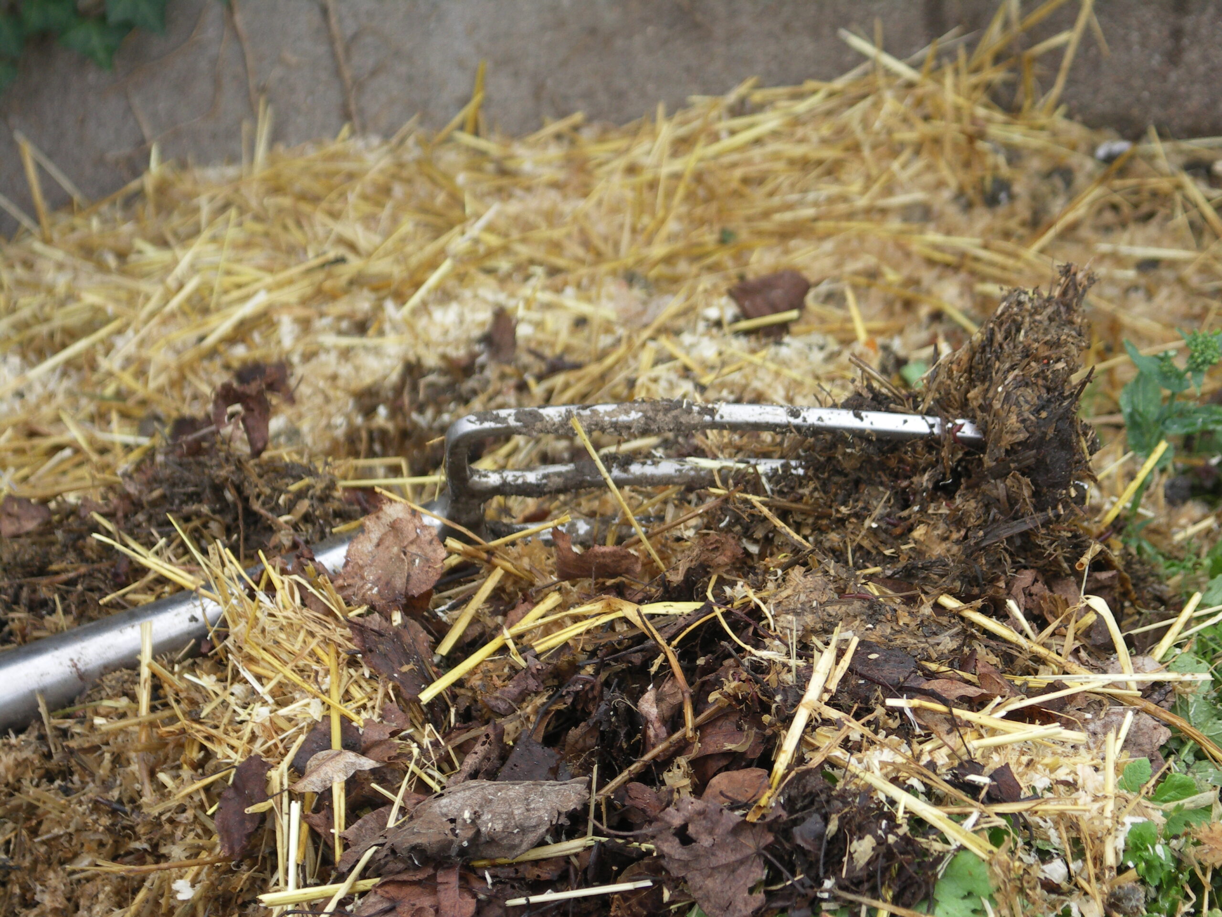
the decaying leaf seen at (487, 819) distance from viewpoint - 0.397 m
